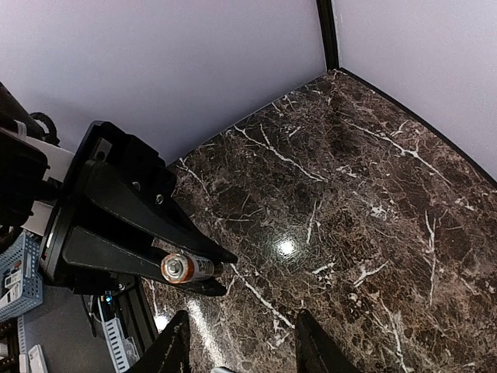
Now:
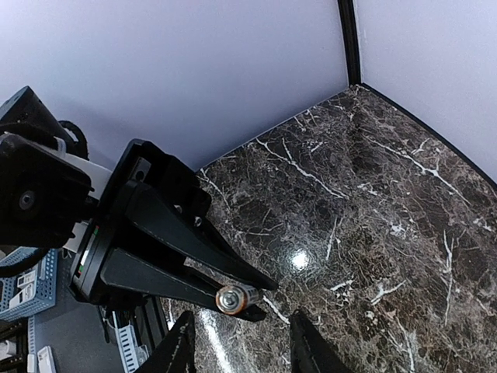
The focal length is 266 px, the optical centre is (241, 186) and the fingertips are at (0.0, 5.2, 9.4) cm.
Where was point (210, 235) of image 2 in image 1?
[170, 211]
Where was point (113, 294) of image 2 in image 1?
[79, 276]
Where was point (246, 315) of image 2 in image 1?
[202, 289]
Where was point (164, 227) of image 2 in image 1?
[120, 202]
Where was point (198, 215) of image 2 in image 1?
[160, 193]
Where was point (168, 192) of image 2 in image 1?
[130, 171]
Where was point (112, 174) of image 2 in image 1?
[74, 156]
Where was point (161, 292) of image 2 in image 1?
[120, 268]
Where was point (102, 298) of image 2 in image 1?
[67, 280]
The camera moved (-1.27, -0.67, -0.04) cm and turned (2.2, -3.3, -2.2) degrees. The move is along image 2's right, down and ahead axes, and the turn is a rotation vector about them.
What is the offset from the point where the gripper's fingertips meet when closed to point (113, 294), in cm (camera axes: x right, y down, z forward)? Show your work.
Same point in image 1: (79, 276)
Lens distortion: too large to triangulate
Depth ≈ 13.2 cm
Right of the camera ≈ -7.3 cm
Down from the camera ≈ 6.2 cm
From the fingertips = (right, down, depth) - fingertips = (-7.3, 6.2, 13.2) - (0.0, 5.2, 9.4) = (-7.3, 1.0, 3.8) cm
If I closed now, would that point be between the fingertips? no
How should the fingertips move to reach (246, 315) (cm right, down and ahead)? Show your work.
Same point in image 1: (202, 289)
Lens distortion: too large to triangulate
Depth ≈ 10.6 cm
Right of the camera ≈ 0.2 cm
Down from the camera ≈ 5.6 cm
From the fingertips = (right, down, depth) - fingertips = (0.2, 5.6, 10.6) - (0.0, 5.2, 9.4) = (0.2, 0.4, 1.2) cm
If I closed now, would that point be between the fingertips? maybe
